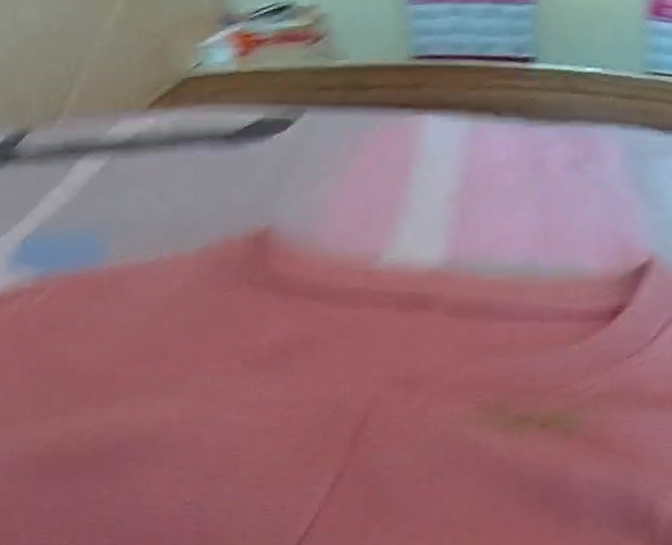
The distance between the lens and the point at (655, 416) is 0.222 m.
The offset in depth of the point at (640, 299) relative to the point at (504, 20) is -1.889 m.
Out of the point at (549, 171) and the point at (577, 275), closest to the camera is the point at (577, 275).
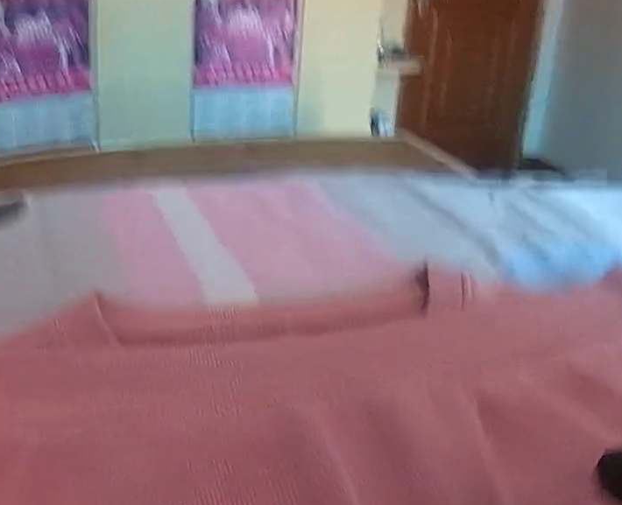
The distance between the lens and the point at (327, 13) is 2.381 m.
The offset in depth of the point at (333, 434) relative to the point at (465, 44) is -2.882 m.
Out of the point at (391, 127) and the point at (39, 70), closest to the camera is the point at (39, 70).
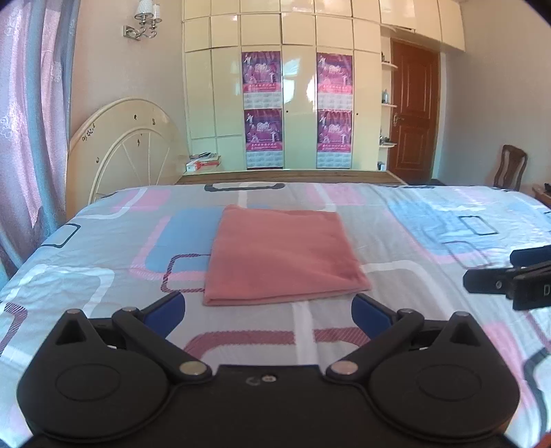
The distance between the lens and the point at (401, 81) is 2.510 m.
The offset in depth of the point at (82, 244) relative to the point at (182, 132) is -1.759 m.
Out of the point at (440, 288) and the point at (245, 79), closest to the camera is the point at (440, 288).
